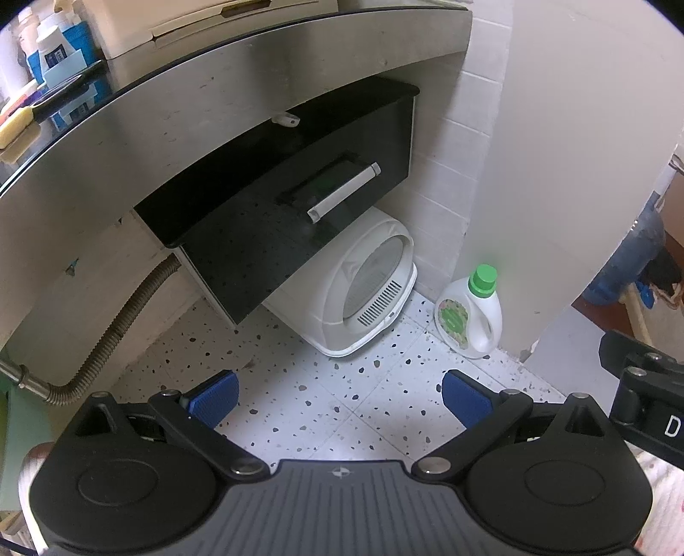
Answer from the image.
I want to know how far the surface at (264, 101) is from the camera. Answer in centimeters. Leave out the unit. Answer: 18.7
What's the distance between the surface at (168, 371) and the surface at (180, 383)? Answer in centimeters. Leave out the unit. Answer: 6.2
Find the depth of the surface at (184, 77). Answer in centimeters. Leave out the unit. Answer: 13.2
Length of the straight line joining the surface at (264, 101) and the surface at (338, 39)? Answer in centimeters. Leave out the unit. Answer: 8.6
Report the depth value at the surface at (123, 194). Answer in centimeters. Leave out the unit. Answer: 14.8
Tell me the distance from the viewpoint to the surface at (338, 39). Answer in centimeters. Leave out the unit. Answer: 19.2
